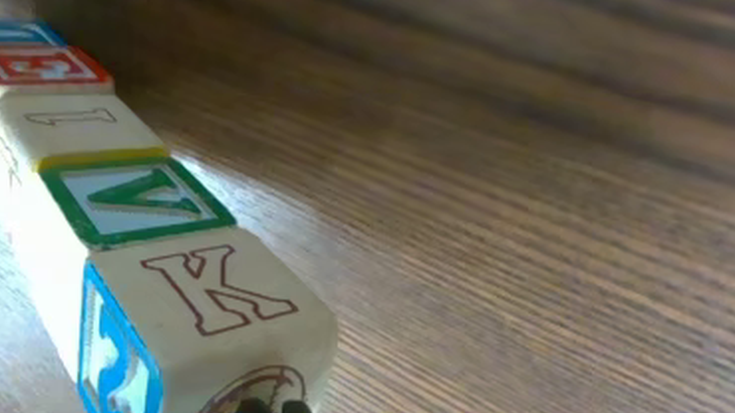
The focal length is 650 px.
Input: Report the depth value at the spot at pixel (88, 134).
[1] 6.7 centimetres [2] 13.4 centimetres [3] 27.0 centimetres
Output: [2]
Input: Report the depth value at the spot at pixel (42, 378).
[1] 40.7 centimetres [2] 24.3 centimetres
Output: [2]
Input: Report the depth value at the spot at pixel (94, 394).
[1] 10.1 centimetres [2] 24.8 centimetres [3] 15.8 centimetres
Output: [1]
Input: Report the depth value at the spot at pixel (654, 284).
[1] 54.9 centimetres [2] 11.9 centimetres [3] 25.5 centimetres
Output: [2]
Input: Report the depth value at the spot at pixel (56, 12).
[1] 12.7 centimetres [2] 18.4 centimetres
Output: [2]
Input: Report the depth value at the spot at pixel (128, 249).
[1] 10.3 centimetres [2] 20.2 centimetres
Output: [1]
